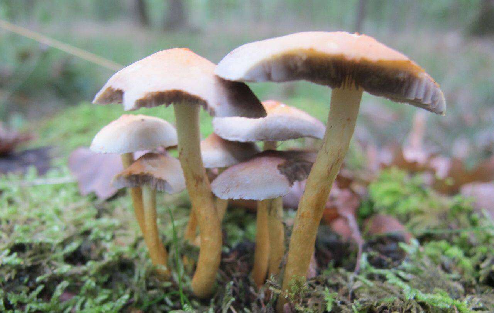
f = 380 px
the point at (26, 241) further than 30 cm from cam
Reply YES or NO.

NO.

the mushroom stem @ (320, 184) further than 4 cm from cam
Reply YES or NO.

YES.

the point at (195, 182) further than 20 cm from cam
Reply YES or NO.

NO.

the point at (32, 214) further than 5 cm from cam
Reply YES or NO.

YES.

the point at (321, 194) further than 22 cm from cam
Reply YES or NO.

NO.

What is the true 3D distance from the mushroom stem @ (320, 184) to the point at (321, 194)?

0.3 cm.

